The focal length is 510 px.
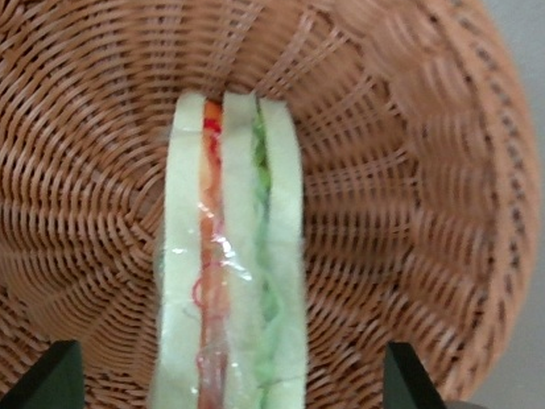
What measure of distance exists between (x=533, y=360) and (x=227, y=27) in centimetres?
23.2

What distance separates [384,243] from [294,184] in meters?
0.072

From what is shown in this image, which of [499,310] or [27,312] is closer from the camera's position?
[499,310]

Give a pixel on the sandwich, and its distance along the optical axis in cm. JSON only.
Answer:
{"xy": [230, 297], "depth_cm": 17.0}

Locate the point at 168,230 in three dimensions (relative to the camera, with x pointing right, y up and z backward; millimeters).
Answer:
(-36, -9, -179)

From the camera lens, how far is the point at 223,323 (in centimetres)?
16.7

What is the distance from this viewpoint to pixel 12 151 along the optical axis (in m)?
0.238

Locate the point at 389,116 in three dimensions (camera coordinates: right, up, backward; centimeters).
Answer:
(5.1, 3.9, -22.2)

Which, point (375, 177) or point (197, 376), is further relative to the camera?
point (375, 177)

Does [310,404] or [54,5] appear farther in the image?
[310,404]

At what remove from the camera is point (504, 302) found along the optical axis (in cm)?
20.3

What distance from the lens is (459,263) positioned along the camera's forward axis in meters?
0.216

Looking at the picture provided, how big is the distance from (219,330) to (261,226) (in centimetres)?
3.9

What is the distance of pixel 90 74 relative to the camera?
0.741 ft

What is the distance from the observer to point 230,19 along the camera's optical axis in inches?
8.39

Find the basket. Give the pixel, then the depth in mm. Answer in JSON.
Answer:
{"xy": [21, 125], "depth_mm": 233}

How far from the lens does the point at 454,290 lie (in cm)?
22.0

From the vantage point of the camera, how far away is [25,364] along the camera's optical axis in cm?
27.2

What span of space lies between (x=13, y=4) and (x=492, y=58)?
0.191 metres
